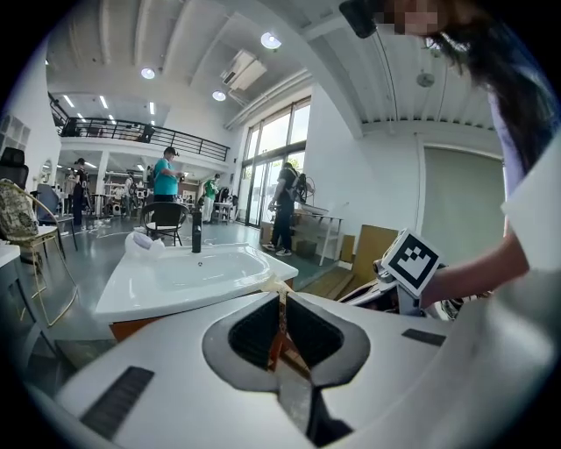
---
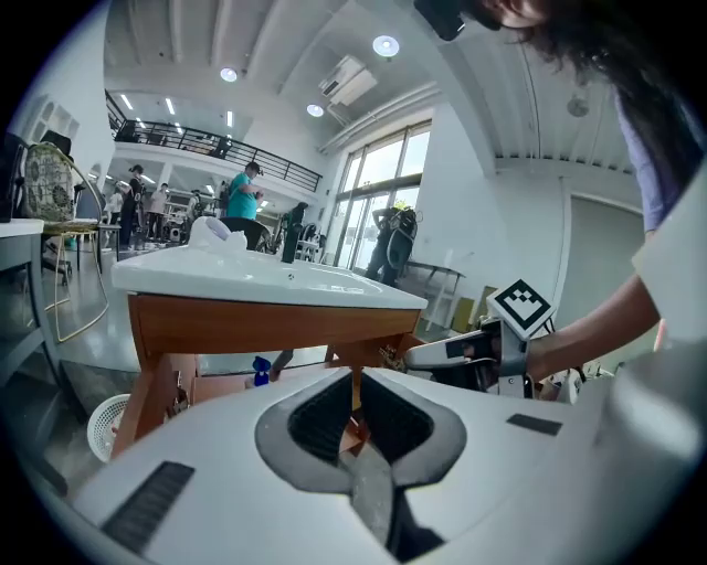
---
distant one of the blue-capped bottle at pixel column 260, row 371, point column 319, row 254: point column 319, row 254
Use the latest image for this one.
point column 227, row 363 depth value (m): 0.5
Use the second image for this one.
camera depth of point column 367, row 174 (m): 4.3
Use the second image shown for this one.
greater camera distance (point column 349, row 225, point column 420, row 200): point column 349, row 225
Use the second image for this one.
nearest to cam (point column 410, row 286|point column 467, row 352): point column 467, row 352
